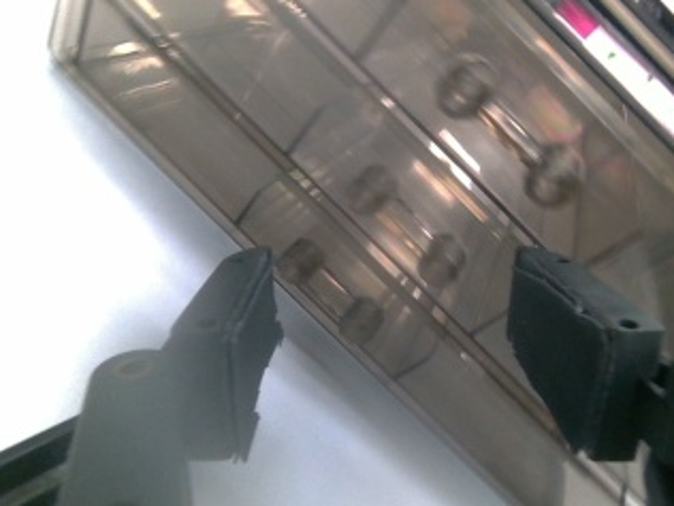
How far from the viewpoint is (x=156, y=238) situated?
13.5 cm

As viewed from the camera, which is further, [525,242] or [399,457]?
[399,457]

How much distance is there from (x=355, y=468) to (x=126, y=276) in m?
0.081

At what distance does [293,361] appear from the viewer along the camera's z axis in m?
0.137

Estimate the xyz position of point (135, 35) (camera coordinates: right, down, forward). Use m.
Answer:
(-0.056, -0.060, 0.129)

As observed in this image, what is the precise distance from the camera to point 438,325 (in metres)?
0.131

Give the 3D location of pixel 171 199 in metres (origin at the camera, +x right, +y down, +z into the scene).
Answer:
(-0.051, -0.016, 0.145)

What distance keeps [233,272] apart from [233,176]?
60 millimetres

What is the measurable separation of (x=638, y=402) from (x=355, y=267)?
0.080 meters

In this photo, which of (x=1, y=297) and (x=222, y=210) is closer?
(x=1, y=297)

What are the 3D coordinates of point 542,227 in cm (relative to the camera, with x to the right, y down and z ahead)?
(4.7, -0.6, 10.5)

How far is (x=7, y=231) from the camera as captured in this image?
0.114 m

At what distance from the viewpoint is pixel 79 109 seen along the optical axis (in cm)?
14.4

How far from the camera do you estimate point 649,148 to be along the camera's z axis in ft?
0.282

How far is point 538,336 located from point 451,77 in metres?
0.053

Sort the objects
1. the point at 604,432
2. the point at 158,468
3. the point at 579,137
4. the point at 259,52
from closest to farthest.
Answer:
1. the point at 158,468
2. the point at 604,432
3. the point at 579,137
4. the point at 259,52

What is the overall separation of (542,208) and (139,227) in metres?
0.107

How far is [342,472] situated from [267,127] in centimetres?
9.6

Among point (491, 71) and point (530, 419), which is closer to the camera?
point (491, 71)

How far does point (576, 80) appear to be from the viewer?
85 mm

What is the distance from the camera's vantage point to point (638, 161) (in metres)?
0.088

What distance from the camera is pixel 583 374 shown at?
0.232ft

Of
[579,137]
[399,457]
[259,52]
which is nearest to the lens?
[579,137]
